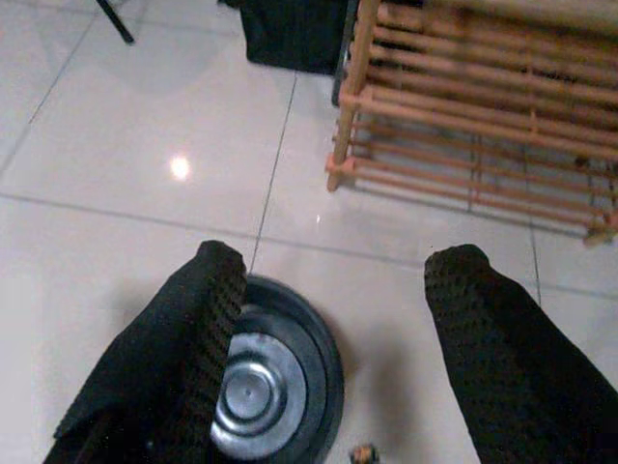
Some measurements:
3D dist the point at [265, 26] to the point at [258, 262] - 0.533 meters
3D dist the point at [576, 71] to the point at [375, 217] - 0.413 meters
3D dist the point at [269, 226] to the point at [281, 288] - 0.299 meters
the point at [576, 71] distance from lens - 0.603 meters
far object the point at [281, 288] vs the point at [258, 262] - the point at [258, 262]
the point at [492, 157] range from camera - 0.853 meters
